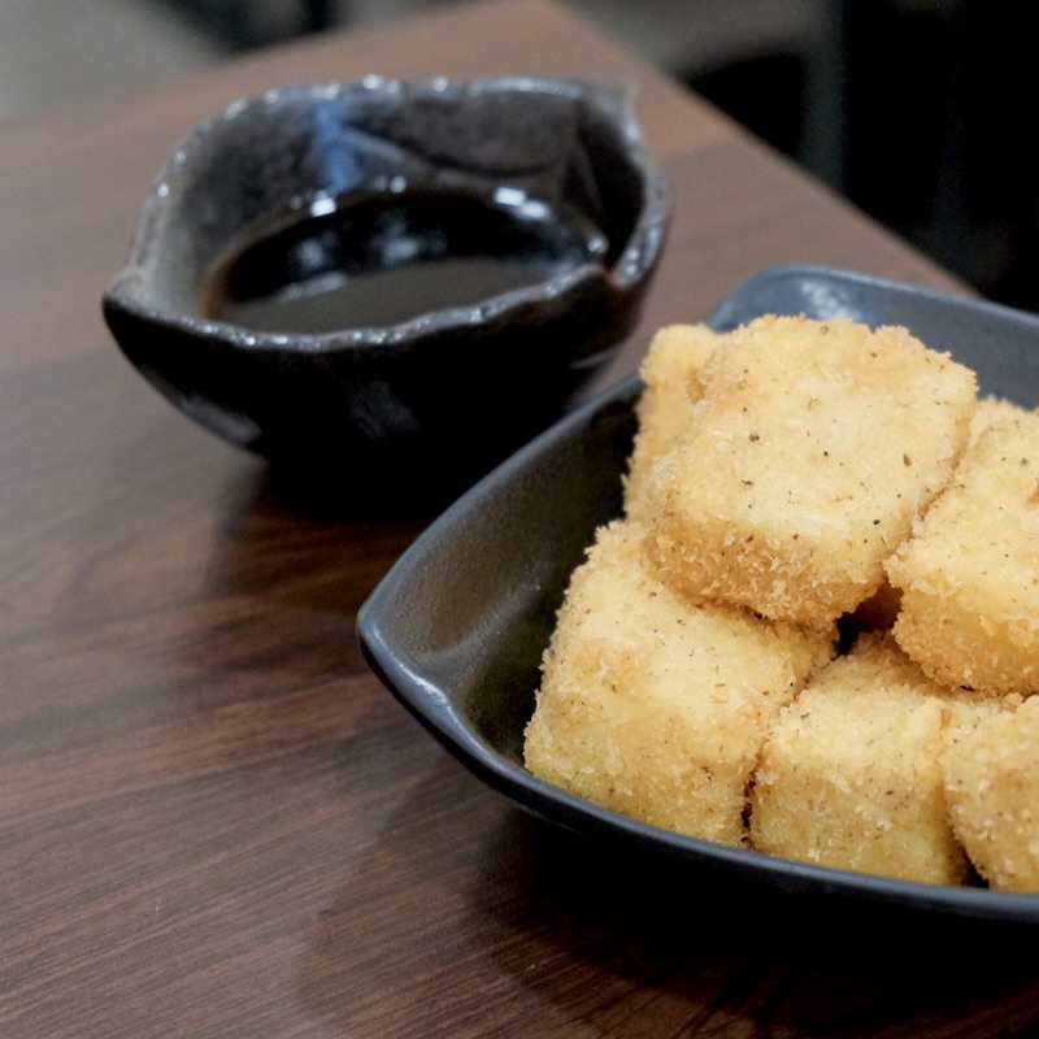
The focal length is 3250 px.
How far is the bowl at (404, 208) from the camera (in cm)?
64.0
